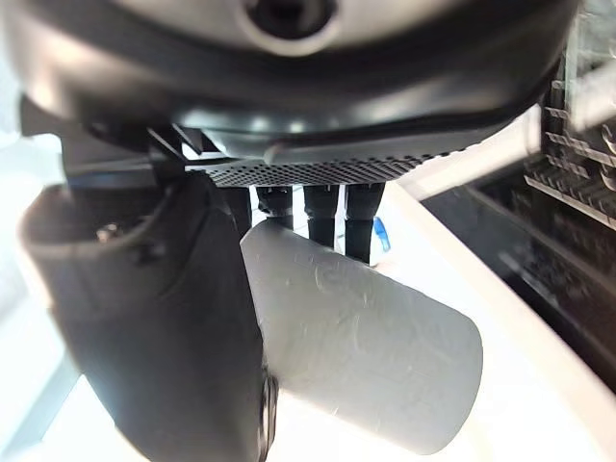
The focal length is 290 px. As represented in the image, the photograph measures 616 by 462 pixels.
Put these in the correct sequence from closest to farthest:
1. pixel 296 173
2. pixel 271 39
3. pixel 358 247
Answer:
1. pixel 271 39
2. pixel 296 173
3. pixel 358 247

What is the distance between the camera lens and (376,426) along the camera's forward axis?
0.094 meters

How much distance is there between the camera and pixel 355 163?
70 mm

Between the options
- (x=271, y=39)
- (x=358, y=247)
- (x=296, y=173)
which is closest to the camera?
(x=271, y=39)

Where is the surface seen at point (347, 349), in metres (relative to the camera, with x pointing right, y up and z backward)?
(0.013, -0.035, -0.095)

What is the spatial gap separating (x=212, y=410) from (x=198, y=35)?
6.2 centimetres

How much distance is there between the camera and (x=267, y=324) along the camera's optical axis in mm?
100

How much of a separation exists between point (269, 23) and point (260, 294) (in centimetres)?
8.2

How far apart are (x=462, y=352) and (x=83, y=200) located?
112mm

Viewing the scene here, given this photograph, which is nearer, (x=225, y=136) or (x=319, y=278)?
(x=225, y=136)

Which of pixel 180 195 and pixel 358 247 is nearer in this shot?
pixel 180 195

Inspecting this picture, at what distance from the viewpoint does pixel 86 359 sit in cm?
4.6

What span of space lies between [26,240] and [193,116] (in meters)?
0.030

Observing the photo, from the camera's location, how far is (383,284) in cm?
10.5

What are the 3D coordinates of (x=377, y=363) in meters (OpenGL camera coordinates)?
(0.023, -0.040, -0.095)

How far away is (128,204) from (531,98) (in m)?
0.069

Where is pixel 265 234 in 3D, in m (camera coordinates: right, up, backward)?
(-0.016, 0.003, -0.113)

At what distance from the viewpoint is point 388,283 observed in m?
0.105

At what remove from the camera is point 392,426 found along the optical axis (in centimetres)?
9.4

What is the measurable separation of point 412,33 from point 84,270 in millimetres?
57

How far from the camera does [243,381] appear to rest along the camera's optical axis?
0.197 feet

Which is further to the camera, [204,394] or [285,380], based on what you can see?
[285,380]

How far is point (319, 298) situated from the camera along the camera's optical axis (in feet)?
0.329
